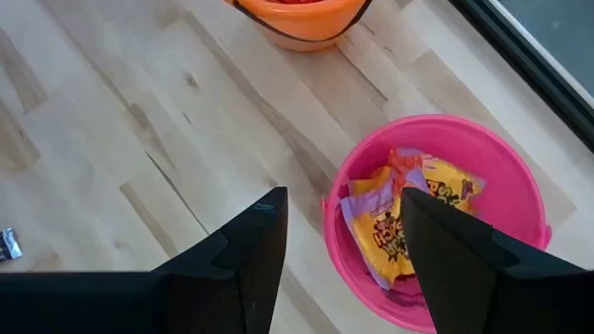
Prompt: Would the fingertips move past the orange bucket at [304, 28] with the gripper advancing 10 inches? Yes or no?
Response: yes

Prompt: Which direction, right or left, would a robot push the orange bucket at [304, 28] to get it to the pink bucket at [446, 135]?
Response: right

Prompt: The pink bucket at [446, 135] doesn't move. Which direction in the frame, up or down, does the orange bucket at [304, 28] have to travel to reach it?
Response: down

